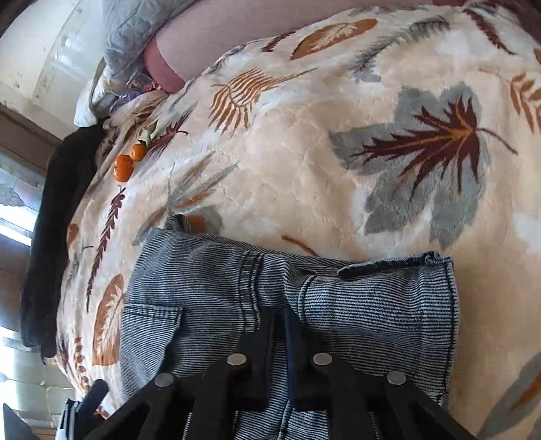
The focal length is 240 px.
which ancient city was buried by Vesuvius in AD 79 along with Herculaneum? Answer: Pompeii
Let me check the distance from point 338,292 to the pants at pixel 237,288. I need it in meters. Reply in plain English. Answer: Close to 0.054 m.
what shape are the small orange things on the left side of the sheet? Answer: They look roundish, like little balls.
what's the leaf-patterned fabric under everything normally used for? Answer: It looks like a bed sheet or cover, normally used to cover a mattress or bed.
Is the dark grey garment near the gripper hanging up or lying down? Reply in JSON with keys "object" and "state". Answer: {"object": "dark grey garment", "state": "lying down"}
